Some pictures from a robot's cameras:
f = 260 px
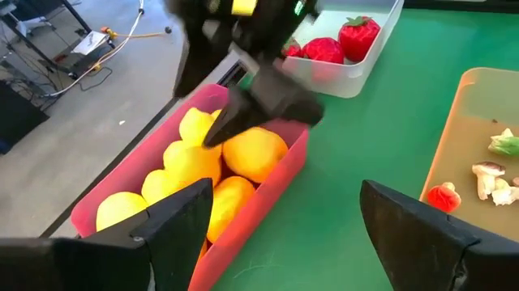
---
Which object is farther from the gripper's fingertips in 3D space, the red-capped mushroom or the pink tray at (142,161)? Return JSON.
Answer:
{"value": "pink tray"}
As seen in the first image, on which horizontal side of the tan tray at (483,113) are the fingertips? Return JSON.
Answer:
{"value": "left"}
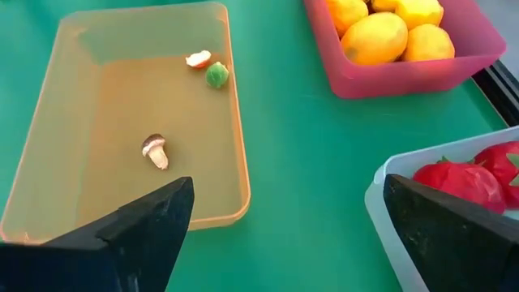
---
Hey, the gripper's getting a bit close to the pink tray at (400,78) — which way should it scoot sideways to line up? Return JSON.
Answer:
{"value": "right"}
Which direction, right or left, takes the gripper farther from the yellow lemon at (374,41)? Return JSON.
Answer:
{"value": "left"}
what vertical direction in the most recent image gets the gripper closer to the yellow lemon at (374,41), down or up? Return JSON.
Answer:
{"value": "up"}
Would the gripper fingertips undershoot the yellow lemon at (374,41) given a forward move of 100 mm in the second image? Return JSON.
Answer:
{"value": true}
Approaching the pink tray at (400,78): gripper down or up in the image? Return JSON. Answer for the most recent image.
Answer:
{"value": "up"}
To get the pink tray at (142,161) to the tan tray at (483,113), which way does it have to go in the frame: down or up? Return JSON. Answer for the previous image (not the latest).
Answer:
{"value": "up"}
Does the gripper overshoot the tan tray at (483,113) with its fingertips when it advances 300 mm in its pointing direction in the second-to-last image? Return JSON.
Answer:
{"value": true}
